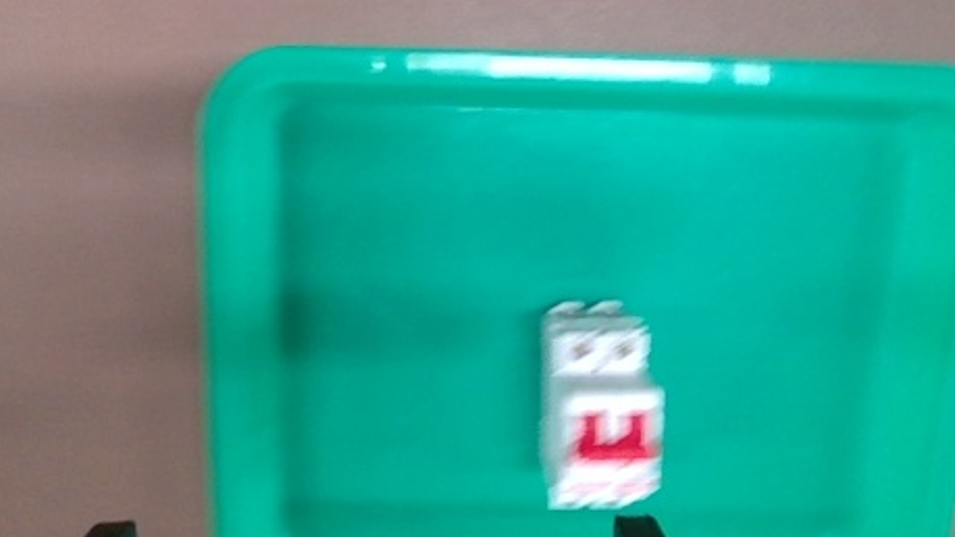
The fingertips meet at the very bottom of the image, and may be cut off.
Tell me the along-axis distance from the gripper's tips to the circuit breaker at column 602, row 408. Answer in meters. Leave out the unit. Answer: 0.143
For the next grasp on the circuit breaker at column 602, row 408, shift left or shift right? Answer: right
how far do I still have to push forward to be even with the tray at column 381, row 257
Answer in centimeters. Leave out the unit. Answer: 20.3
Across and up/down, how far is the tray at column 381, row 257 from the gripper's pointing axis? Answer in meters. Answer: left 0.009, up 0.028
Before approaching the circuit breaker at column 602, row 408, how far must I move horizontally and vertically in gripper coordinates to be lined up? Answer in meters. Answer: right 0.079, down 0.023
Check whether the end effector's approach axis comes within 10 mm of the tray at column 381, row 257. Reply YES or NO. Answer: NO
